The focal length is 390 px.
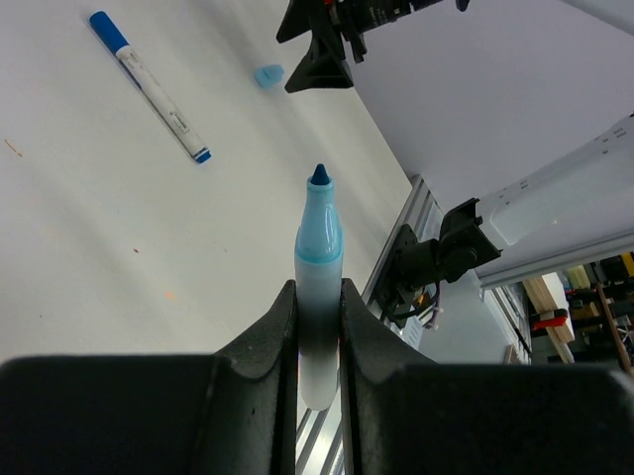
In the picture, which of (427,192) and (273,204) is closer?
(273,204)

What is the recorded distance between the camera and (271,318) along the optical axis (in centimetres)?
10.4

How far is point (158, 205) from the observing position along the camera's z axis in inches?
12.27

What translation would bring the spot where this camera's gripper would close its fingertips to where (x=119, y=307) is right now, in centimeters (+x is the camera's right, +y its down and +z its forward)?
(-13.6, 2.8, 11.2)

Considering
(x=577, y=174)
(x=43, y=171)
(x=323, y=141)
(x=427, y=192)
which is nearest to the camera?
(x=43, y=171)

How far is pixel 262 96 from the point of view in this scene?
47.6 cm

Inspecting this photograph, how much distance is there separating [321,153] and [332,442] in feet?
1.18

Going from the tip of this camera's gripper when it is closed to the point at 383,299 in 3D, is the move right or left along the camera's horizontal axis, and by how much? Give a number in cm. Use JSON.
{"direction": "right", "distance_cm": 8.4}

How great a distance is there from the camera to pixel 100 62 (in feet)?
1.03

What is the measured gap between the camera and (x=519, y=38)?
2.103 ft

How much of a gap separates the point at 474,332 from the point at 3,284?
0.74 m

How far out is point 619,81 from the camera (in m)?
0.62

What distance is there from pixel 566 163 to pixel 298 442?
40.3cm

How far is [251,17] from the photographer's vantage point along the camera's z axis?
1.711ft

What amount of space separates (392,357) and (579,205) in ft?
1.48

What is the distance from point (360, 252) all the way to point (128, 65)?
1.126ft

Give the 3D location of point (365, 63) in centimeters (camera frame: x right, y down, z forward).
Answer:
(8.2, -34.1, 75.0)

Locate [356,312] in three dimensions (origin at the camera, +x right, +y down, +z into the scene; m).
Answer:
(0.009, 0.020, 0.107)

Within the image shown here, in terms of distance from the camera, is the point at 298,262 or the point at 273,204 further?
the point at 273,204

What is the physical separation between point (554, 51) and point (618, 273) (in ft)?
15.11

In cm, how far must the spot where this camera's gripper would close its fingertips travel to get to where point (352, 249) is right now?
37.2

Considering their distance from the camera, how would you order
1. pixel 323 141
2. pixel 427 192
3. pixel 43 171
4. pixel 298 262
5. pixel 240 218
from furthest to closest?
pixel 427 192, pixel 323 141, pixel 240 218, pixel 43 171, pixel 298 262

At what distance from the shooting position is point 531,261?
0.85 metres

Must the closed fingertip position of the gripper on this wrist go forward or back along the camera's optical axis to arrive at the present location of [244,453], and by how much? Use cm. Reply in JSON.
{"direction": "back", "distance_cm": 9.4}

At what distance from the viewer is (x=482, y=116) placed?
28.47 inches

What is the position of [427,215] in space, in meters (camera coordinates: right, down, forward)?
(0.211, -0.048, 0.781)
